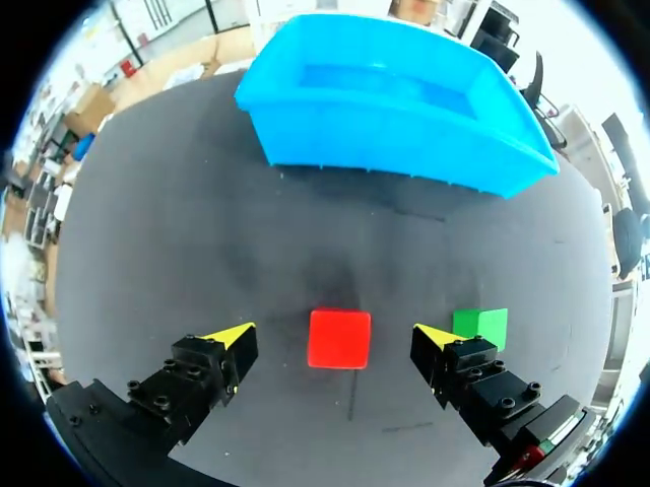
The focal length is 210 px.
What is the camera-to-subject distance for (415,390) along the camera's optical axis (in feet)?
0.392

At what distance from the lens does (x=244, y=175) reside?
14.5 centimetres

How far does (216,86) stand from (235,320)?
256 mm

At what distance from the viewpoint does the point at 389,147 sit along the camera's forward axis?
0.121 meters

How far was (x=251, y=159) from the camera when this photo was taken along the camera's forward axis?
14.8cm

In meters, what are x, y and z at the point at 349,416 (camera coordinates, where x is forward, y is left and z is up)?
(0.114, -0.011, -0.115)

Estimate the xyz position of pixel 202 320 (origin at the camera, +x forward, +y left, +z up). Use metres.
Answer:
(0.121, 0.090, -0.049)

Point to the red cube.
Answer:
(340,339)

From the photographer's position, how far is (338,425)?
0.366ft

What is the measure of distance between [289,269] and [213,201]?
79 millimetres

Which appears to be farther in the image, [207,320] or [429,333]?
[207,320]

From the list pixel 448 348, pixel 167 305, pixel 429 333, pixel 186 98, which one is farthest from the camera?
pixel 186 98

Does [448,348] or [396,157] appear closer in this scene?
[448,348]

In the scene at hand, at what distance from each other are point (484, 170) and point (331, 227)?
0.406ft

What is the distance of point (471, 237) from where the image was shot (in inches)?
5.72

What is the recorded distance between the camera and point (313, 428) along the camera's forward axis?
0.361 ft

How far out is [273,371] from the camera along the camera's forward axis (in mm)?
118

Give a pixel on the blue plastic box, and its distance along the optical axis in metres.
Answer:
(387, 133), 0.107 metres

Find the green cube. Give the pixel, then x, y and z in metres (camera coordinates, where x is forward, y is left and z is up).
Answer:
(481,326), at (0.103, -0.091, -0.048)

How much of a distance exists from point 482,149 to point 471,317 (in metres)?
0.107
